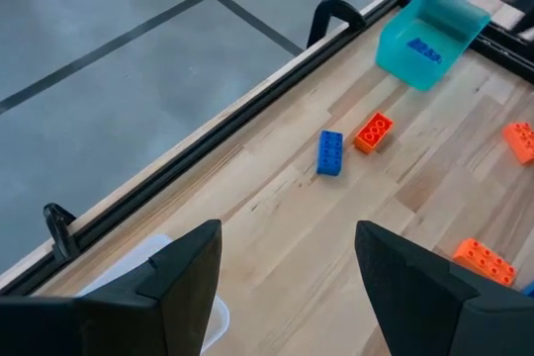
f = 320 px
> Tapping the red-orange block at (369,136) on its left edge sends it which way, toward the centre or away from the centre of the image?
away from the centre
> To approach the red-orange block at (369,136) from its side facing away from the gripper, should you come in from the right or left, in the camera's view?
right
